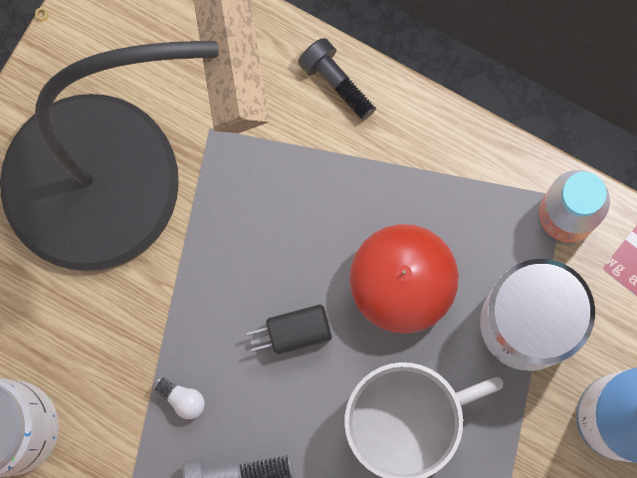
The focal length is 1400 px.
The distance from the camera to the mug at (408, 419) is one thousand seventy millimetres.
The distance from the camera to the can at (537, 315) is nine hundred seventy millimetres.
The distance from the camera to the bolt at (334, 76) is one thousand ninety-one millimetres.
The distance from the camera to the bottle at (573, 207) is nine hundred seventy-eight millimetres.
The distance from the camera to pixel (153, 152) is one thousand ninety-seven millimetres.
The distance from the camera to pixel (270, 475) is one thousand fifty millimetres.
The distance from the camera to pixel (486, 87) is two thousand fifty-two millimetres.
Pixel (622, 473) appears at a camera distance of one thousand sixty millimetres.
